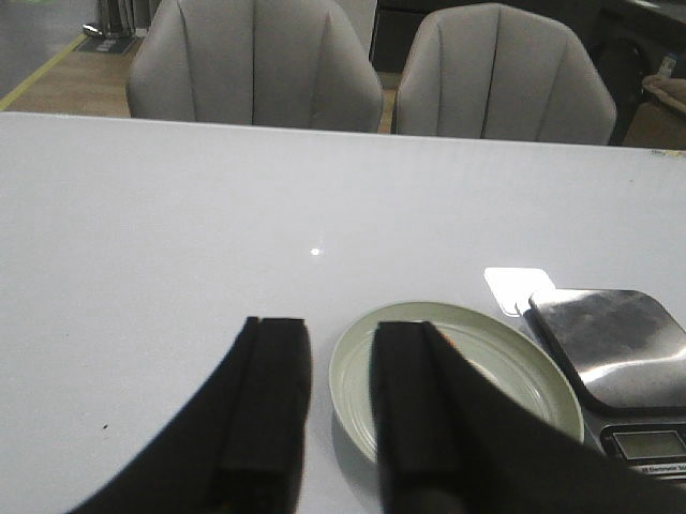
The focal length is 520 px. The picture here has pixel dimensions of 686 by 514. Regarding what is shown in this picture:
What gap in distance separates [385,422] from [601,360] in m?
0.425

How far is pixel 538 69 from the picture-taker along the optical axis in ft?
3.847

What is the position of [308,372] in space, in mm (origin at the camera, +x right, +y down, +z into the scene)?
(-7, 27, 101)

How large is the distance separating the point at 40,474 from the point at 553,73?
1.171 metres

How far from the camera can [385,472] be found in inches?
3.14

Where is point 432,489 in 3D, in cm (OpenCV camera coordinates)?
(1.3, 3.7, 7.5)

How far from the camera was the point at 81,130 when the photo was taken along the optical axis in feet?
2.542

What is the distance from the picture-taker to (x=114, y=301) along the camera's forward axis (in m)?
0.496

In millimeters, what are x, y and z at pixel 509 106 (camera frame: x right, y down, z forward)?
(379, -290, 1208)

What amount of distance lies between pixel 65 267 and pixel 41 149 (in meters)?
0.271

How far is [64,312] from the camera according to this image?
477mm

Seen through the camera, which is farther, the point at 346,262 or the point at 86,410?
the point at 346,262

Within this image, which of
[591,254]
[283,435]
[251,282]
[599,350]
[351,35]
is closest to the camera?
[283,435]

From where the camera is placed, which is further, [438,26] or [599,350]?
[438,26]

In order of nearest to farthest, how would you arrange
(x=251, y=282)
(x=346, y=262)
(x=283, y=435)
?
(x=283, y=435) < (x=251, y=282) < (x=346, y=262)

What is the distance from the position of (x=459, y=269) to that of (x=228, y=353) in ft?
1.718

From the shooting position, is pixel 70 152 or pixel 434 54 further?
pixel 434 54

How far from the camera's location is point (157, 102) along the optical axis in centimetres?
97.8

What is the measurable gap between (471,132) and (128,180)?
0.814m

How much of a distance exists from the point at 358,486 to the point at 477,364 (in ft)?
0.522

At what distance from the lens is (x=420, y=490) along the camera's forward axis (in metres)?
0.076

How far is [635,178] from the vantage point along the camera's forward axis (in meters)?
0.862

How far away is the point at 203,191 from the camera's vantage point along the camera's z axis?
2.217 ft
